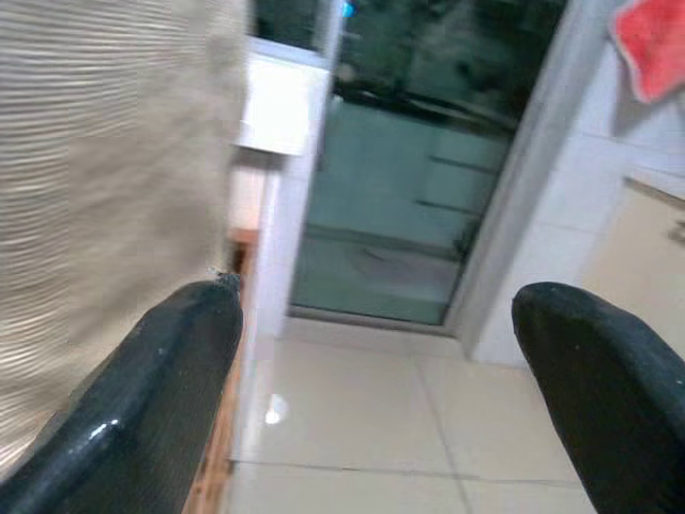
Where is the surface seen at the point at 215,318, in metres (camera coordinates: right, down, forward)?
(-0.026, 0.011, 0.083)

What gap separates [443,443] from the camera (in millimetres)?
1049

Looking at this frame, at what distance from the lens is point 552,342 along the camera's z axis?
85 mm

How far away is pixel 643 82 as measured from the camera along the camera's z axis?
92.7cm

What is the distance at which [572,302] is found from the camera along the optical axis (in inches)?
3.25

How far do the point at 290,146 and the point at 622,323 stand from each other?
0.485 m

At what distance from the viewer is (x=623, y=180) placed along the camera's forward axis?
1.059 metres

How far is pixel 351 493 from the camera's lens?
0.900 metres

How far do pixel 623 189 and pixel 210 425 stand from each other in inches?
48.25

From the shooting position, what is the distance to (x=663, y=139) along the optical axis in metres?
1.016

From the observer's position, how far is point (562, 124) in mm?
1035

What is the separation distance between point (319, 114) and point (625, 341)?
0.965 m

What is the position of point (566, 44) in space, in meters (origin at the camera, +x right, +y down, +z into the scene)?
(0.505, -0.503, 1.003)

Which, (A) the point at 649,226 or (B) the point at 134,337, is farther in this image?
(A) the point at 649,226

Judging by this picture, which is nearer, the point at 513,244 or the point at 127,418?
the point at 127,418

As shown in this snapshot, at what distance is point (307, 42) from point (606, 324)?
0.981 meters

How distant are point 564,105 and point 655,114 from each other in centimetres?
19.7

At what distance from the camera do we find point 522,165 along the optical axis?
1120mm

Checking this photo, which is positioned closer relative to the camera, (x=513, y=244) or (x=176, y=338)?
(x=176, y=338)

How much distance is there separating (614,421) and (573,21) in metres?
1.179

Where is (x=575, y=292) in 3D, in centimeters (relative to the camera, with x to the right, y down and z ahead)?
(4.5, 0.7, 8.6)
